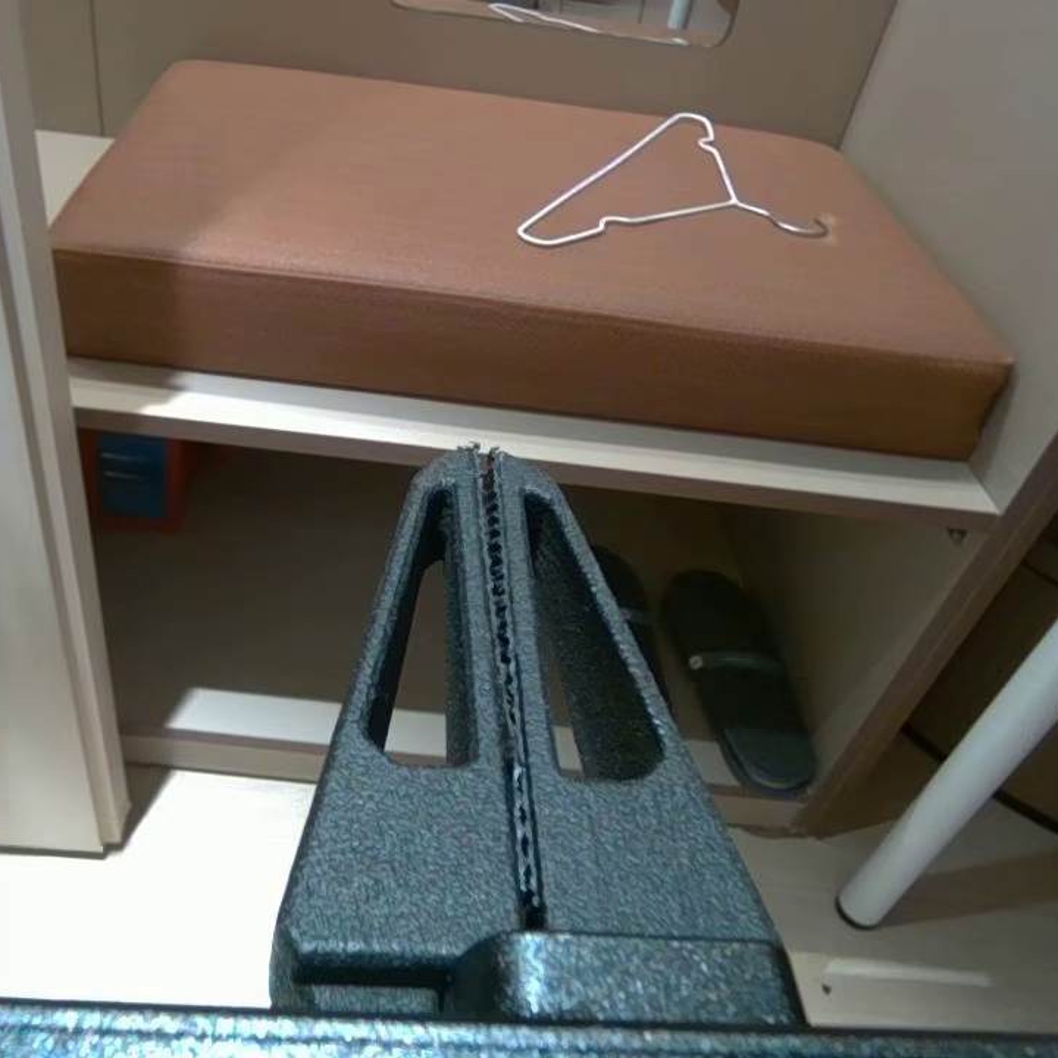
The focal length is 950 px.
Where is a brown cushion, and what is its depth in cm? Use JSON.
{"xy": [290, 247], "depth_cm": 64.7}
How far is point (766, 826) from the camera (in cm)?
91.0
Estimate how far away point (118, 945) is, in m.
0.791
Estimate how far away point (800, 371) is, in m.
0.658
